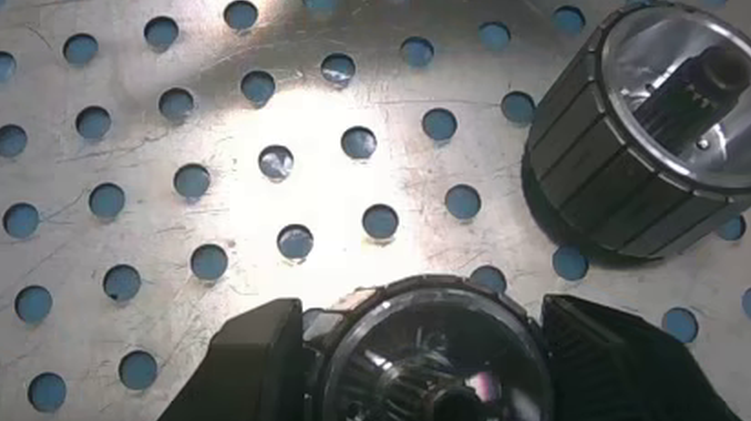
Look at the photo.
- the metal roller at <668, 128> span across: 1.3 in
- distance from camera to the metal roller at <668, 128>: 4.1 in
